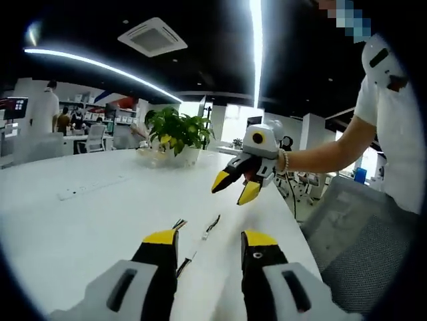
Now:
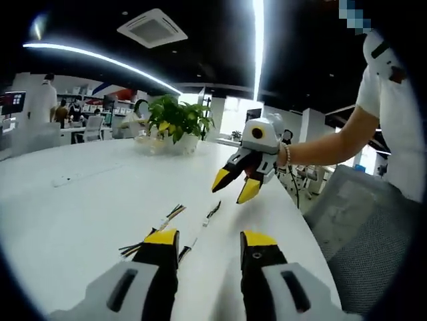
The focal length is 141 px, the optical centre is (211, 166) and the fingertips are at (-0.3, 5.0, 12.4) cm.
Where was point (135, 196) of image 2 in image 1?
[139, 210]
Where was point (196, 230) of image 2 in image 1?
[196, 243]
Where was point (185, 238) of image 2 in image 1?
[186, 251]
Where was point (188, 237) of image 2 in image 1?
[189, 249]
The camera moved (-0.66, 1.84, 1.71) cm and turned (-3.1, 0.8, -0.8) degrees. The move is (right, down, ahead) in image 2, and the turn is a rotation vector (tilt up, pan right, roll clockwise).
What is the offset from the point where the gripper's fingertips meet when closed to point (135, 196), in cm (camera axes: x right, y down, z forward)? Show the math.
In image 1: (139, 210)
Lens distortion: too large to triangulate
Estimated depth ≈ 26.5 cm
Right of the camera ≈ -16.1 cm
Down from the camera ≈ 6.3 cm
Offset = (right, down, depth) - fingertips = (-16.1, 6.3, 26.5) - (-0.3, 5.0, 12.4) = (-15.8, 1.3, 14.1) cm
Between the fingers? no
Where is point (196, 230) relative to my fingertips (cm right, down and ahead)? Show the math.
In image 1: (196, 243)
Lens distortion: too large to triangulate
Estimated depth ≈ 20.8 cm
Right of the camera ≈ -2.4 cm
Down from the camera ≈ 10.1 cm
Offset = (right, down, depth) - fingertips = (-2.4, 10.1, 20.8) - (-0.3, 5.0, 12.4) = (-2.1, 5.1, 8.4) cm
Between the fingers? no
